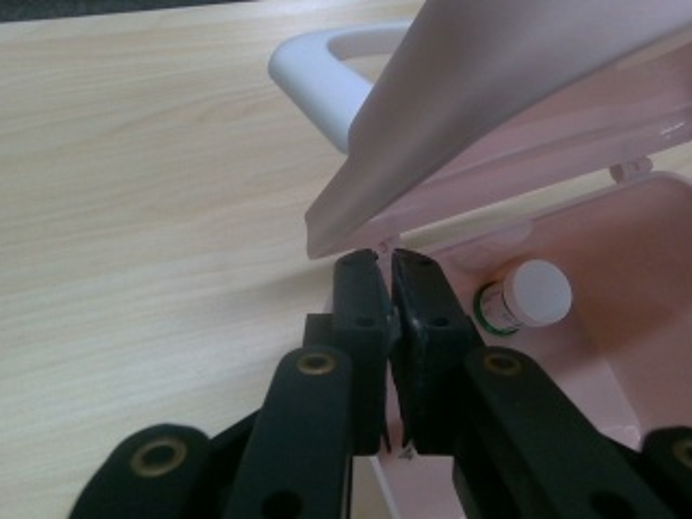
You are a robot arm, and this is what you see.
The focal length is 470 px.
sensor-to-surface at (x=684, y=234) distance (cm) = 27
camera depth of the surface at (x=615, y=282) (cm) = 32
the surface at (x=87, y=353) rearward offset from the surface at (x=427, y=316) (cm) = 20
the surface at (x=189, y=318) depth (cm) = 30
